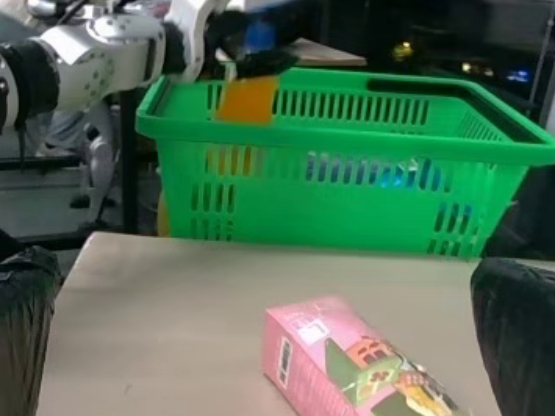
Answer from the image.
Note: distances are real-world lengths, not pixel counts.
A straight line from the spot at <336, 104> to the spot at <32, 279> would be 30 inches long.
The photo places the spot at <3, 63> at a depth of 17 inches.
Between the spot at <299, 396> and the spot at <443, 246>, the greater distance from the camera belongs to the spot at <443, 246>.
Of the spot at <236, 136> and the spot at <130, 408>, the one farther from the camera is the spot at <236, 136>.
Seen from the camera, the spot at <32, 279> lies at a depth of 3 inches.
